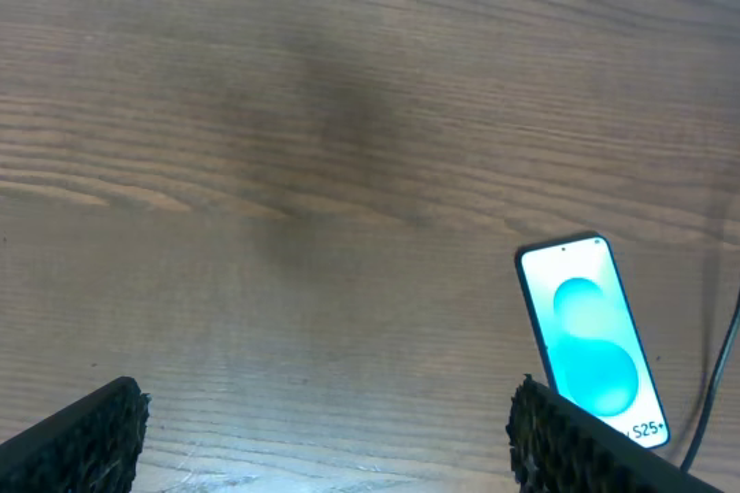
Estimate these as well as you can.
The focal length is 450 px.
(1) For the phone, what's the left/right correction for the gripper?
A: left: 19.2 cm
B: right: 19.2 cm
Solution: B
(2) Approach-axis distance from fingertips to the phone, please.
A: 37.4 cm
B: 18.2 cm
Solution: B
